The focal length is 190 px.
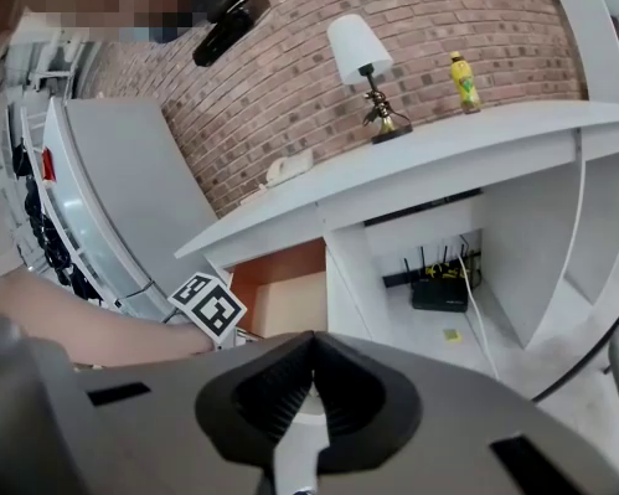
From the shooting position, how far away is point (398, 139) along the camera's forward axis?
395 mm

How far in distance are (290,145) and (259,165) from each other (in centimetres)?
18.3

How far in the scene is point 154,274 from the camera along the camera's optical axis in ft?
1.989

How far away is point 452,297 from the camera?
697 mm

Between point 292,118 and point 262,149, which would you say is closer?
point 292,118

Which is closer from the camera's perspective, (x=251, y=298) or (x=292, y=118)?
(x=251, y=298)

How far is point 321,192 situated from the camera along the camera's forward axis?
0.745 ft

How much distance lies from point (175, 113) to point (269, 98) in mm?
575

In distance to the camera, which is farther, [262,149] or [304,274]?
[262,149]

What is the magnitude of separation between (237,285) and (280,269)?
0.130 m

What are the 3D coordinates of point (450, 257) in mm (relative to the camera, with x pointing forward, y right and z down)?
(781, 690, 54)

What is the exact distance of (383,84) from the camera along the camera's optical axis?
54.5cm

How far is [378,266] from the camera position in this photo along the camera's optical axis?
2.934 feet

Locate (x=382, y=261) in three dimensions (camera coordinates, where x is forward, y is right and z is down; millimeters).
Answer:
(874, 357, 69)

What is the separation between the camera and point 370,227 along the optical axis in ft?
2.437

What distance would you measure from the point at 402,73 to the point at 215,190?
3.460ft

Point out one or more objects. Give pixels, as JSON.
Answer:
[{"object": "lamp", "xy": [357, 51]}, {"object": "bottle", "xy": [463, 81]}]

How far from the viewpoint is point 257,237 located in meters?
0.367
